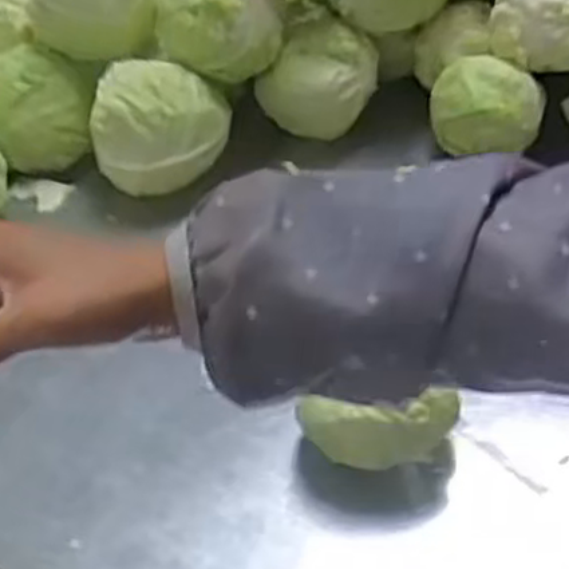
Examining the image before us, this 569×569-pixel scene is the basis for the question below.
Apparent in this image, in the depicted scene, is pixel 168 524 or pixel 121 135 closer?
pixel 168 524

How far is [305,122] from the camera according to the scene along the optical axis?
99.6 centimetres

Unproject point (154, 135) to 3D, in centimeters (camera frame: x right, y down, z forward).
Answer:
(-11.6, -13.3, 89.6)

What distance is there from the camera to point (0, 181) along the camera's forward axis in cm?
93.0

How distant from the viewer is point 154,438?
75.8 centimetres

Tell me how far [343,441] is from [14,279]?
35.6 cm

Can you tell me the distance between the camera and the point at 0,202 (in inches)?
36.62

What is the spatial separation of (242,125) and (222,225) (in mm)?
607

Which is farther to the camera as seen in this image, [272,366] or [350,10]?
[350,10]

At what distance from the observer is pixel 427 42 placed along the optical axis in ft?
3.204

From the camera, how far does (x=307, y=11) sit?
41.25 inches

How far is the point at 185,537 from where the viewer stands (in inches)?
26.86

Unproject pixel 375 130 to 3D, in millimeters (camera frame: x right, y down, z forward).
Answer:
(100, -168, 1088)

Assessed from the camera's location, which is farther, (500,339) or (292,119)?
(292,119)

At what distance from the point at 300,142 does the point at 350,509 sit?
43.6 centimetres

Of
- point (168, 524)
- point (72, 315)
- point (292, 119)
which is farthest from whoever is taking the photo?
point (292, 119)

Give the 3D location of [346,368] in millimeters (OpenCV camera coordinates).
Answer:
(26, 35, 414)

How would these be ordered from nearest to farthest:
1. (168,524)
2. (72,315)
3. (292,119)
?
(72,315), (168,524), (292,119)

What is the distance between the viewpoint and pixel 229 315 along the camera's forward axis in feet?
1.313

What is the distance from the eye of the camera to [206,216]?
410 millimetres

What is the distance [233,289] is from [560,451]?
15.17 inches

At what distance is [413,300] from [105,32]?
67.9cm

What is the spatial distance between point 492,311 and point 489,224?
0.036 metres
